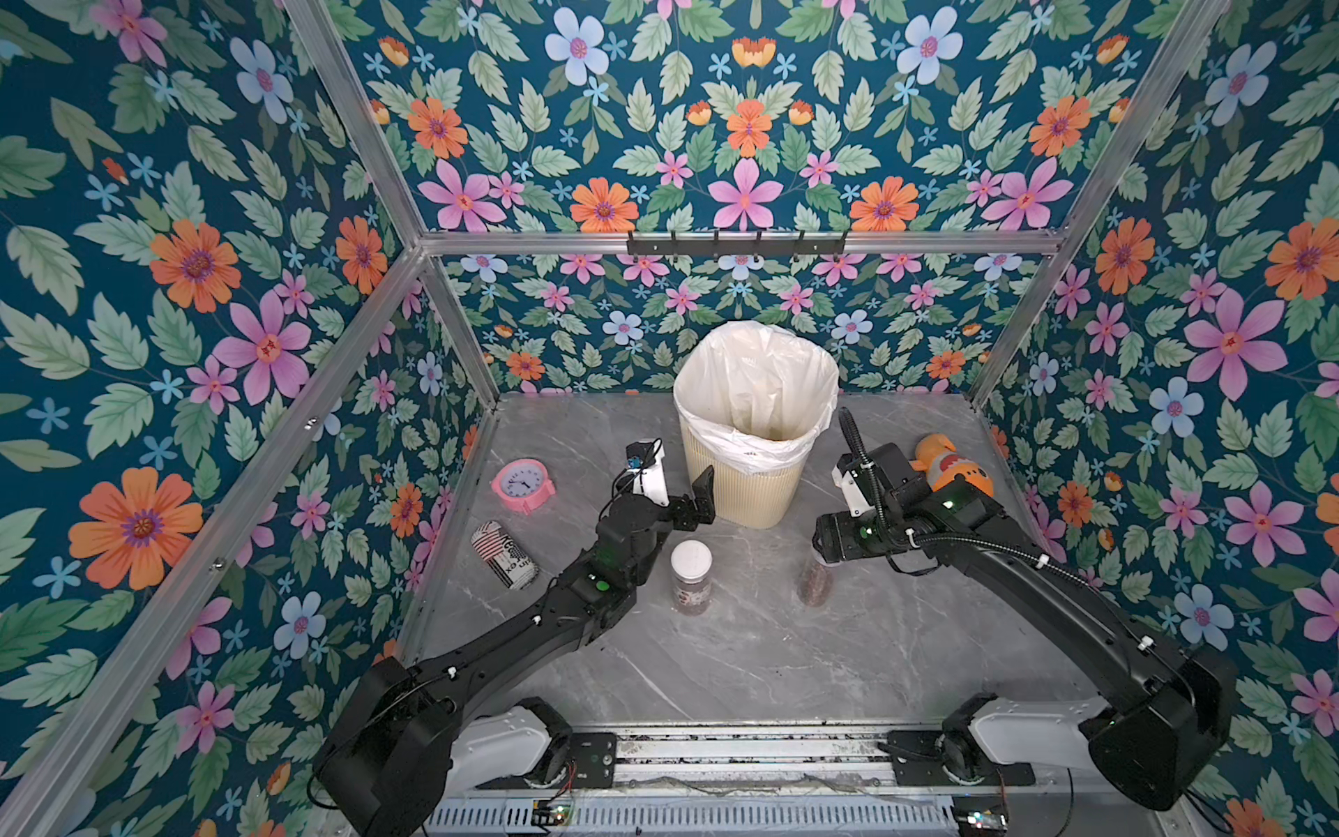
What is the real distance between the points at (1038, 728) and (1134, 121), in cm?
88.6
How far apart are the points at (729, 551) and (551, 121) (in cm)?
78.4
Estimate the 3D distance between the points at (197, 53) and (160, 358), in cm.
34.5
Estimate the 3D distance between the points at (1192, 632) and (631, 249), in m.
1.063
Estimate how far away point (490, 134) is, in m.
0.815
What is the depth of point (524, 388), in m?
1.243
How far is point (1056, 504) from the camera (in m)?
1.011
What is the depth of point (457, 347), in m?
1.115
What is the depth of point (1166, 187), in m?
0.759
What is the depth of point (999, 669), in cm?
83.9
